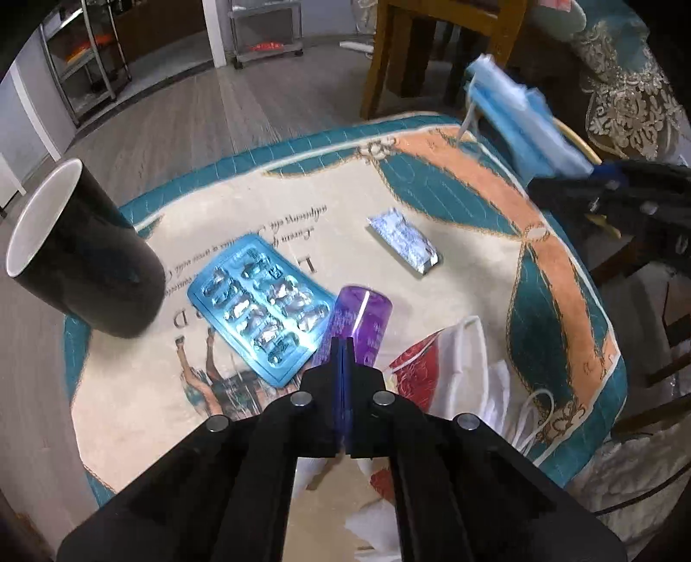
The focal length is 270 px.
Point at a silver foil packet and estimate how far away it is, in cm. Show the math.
Location: (404, 240)
Opposite edges: (379, 214), (433, 267)
Apparent size = sqrt((433 - 379)^2 + (267 - 214)^2) = 76 px
Actual size: about 5.8 cm
Depth = focal length * actual size / apparent size = 270 * 5.8 / 76 = 20.6 cm
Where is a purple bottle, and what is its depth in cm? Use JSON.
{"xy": [358, 324], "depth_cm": 14.1}
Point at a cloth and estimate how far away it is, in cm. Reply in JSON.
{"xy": [432, 194], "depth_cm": 21.9}
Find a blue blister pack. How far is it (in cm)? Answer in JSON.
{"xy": [258, 307], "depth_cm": 16.3}
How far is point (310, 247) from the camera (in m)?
0.19
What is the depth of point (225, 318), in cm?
15.9
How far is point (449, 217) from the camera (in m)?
0.21
